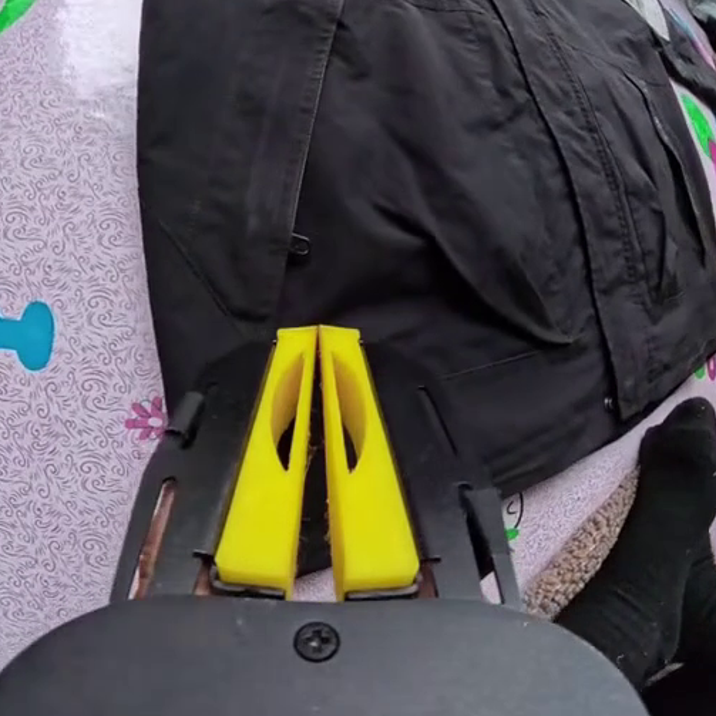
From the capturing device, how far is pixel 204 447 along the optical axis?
3.15 inches

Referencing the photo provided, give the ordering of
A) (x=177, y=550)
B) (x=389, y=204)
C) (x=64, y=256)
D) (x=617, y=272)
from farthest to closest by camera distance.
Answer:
(x=617, y=272) > (x=389, y=204) > (x=64, y=256) > (x=177, y=550)

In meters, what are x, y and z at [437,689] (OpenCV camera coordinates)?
(0.012, 0.045, 0.044)

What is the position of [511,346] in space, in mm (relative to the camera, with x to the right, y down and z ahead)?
(96, -7, 242)

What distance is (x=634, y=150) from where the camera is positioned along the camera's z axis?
0.321 metres

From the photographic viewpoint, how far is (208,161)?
6.85 inches

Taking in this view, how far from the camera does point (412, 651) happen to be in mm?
48

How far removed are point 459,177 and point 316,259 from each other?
111mm

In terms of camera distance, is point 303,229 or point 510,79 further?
point 510,79

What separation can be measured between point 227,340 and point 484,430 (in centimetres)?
15.2

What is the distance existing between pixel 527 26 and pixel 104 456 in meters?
0.472

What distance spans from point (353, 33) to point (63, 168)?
0.200m

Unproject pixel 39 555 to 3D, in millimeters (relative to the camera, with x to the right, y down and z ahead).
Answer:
(-154, 102, 143)

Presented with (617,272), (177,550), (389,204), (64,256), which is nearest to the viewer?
(177,550)

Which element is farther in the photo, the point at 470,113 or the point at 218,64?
the point at 470,113

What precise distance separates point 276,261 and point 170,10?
175 mm

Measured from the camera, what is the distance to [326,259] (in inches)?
7.78

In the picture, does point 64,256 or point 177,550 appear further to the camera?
point 64,256

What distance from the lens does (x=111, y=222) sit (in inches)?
6.63

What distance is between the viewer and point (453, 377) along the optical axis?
0.739 feet

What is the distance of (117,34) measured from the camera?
6.54 inches

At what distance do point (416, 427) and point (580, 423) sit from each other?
0.749 ft

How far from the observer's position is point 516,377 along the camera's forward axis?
0.242 meters
